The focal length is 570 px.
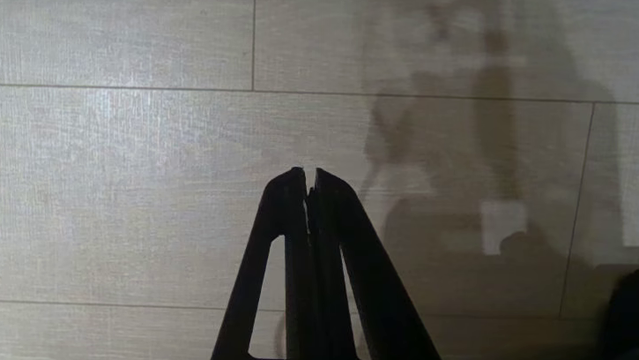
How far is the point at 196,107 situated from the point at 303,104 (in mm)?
91

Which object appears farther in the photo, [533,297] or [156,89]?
[533,297]

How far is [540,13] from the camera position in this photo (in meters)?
0.493

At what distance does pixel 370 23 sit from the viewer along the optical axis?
483 millimetres

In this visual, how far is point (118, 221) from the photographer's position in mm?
492

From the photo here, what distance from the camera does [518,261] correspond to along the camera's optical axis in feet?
1.742

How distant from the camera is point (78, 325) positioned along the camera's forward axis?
19.91 inches

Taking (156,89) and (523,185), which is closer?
(156,89)

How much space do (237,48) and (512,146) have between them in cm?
24.7

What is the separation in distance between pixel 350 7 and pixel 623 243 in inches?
12.52

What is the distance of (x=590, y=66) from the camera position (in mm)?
504

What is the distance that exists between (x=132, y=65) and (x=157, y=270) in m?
0.180

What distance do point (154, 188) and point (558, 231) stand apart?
0.357 meters

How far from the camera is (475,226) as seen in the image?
0.521m

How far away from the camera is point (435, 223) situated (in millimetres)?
518

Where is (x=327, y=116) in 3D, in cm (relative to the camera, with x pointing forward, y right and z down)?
(49.3, 0.5, -5.3)

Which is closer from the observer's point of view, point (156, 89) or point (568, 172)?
point (156, 89)

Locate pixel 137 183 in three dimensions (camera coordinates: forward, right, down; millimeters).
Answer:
(488, -158, 3)

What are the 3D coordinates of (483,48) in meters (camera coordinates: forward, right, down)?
(0.495, 0.133, -0.107)

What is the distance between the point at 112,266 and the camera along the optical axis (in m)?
0.499

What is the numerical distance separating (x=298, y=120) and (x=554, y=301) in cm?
28.5
